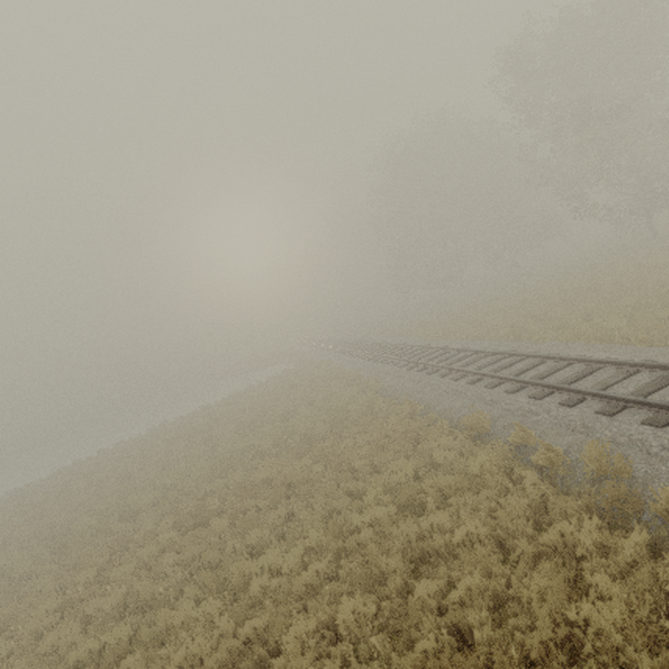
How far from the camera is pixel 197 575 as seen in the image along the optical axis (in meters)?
12.1

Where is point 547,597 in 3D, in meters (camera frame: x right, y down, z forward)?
(2.56, 3.10, 6.06)

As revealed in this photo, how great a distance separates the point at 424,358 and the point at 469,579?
15996 millimetres

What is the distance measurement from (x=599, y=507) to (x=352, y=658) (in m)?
4.27

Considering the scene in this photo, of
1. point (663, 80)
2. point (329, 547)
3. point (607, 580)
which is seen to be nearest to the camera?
point (607, 580)

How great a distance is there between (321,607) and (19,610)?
9604 millimetres

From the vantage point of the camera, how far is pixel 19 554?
1849 centimetres

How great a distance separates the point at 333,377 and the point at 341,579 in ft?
63.0

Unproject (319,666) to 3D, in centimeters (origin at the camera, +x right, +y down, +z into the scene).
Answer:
(-16, 445, 723)

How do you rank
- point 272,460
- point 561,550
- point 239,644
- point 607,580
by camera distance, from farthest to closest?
point 272,460, point 239,644, point 561,550, point 607,580

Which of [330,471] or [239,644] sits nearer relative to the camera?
[239,644]

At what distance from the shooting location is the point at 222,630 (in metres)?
9.46

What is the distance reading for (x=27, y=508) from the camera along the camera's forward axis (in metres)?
27.6

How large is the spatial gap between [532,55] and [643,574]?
1278 inches

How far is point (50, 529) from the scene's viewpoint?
21731 mm

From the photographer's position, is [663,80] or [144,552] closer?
[144,552]

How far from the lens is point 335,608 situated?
8.10 meters

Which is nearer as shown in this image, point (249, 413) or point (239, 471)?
point (239, 471)

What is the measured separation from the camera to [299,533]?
1144 cm

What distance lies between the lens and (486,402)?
13734 millimetres

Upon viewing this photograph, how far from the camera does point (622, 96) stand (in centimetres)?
3200

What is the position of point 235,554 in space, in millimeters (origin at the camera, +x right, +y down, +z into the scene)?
(-2053, 4624, 11349)
